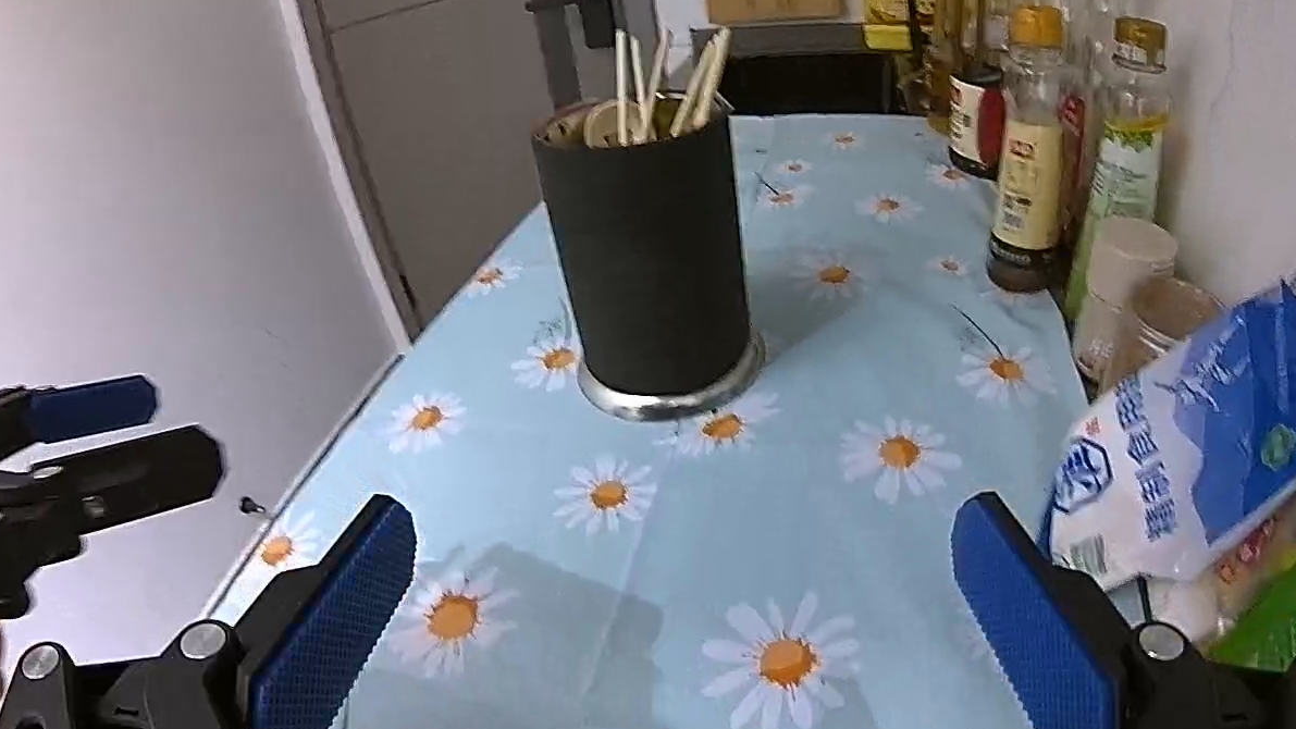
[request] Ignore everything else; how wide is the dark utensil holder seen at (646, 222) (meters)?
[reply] 0.100 m.
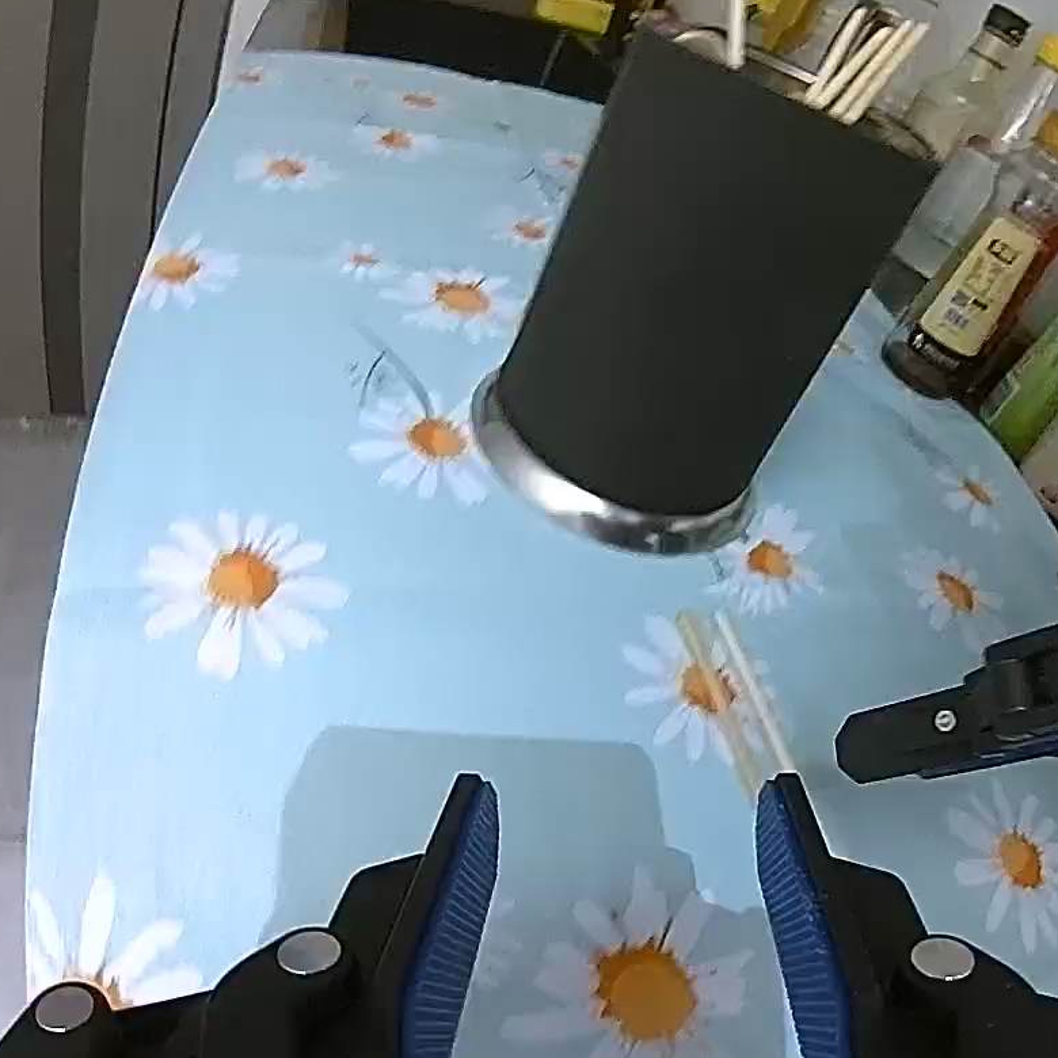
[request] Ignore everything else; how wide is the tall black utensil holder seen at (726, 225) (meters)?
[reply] 0.097 m.
